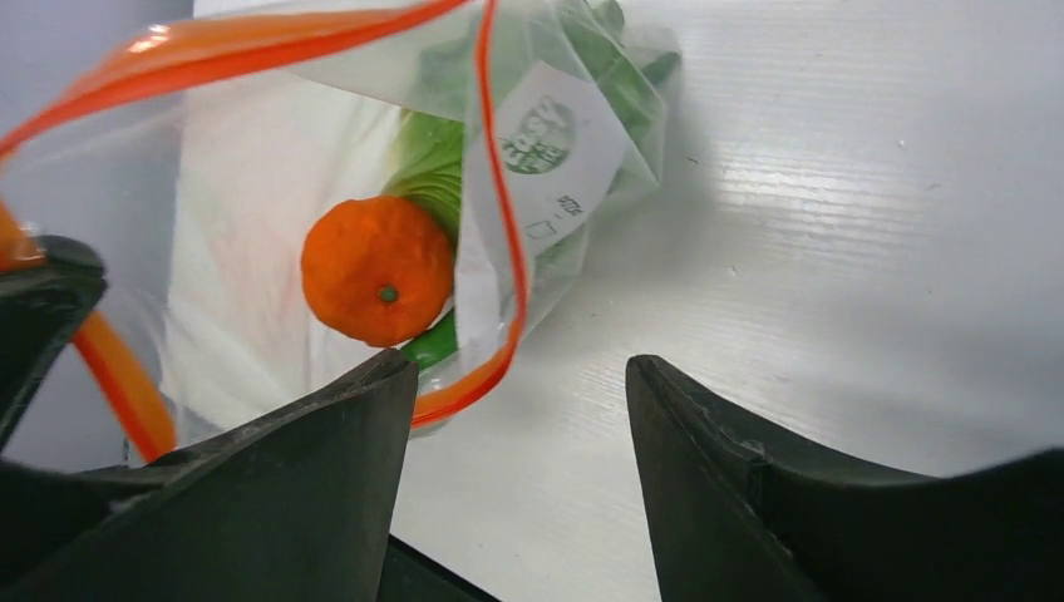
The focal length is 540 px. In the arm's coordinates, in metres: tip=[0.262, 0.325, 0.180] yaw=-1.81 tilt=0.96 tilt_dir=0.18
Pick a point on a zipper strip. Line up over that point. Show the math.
Zipper strip: pixel (518, 279)
Where the gripper would land: (680, 326)
Error right in the image ≈ -0.015 m
Error up in the image ≈ 0.024 m
Image right, in the arm's axes = (cos(yaw), sin(yaw)) = (cos(-1.81), sin(-1.81)) = (-0.237, -0.972)
Image up, in the arm's axes = (-sin(yaw), cos(yaw)) = (0.972, -0.237)
Move = error right × image right + error up × image up = -0.015 × (-0.237, -0.972) + 0.024 × (0.972, -0.237) = (0.027, 0.009) m
Target = tip + move = (0.262, 0.325) + (0.027, 0.009) = (0.289, 0.334) m
Distance to move = √(0.027² + 0.009²) = 0.028 m
Lined up before moving (within 0.02 m)? 0.028 ≥ 0.02, so no
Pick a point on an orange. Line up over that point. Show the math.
Orange: pixel (377, 270)
Where the gripper would land: (680, 326)
Error right in the image ≈ -0.102 m
Error up in the image ≈ 0.029 m
Image right, in the arm's axes = (cos(yaw), sin(yaw)) = (cos(-1.81), sin(-1.81)) = (-0.237, -0.972)
Image up, in the arm's axes = (-sin(yaw), cos(yaw)) = (0.972, -0.237)
Move = error right × image right + error up × image up = -0.102 × (-0.237, -0.972) + 0.029 × (0.972, -0.237) = (0.052, 0.092) m
Target = tip + move = (0.262, 0.325) + (0.052, 0.092) = (0.314, 0.417) m
Distance to move = √(0.052² + 0.092²) = 0.106 m
Lined up before moving (within 0.02 m)? 0.106 ≥ 0.02, so no
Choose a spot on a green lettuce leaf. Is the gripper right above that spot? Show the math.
Green lettuce leaf: pixel (433, 169)
Where the gripper would land: (680, 326)
Error right in the image ≈ -0.094 m
Error up in the image ≈ 0.077 m
Image right, in the arm's axes = (cos(yaw), sin(yaw)) = (cos(-1.81), sin(-1.81)) = (-0.237, -0.972)
Image up, in the arm's axes = (-sin(yaw), cos(yaw)) = (0.972, -0.237)
Move = error right × image right + error up × image up = -0.094 × (-0.237, -0.972) + 0.077 × (0.972, -0.237) = (0.097, 0.073) m
Target = tip + move = (0.262, 0.325) + (0.097, 0.073) = (0.359, 0.398) m
Distance to move = √(0.097² + 0.073²) = 0.121 m
Lined up (within 0.02 m)? 0.121 ≥ 0.02, so no
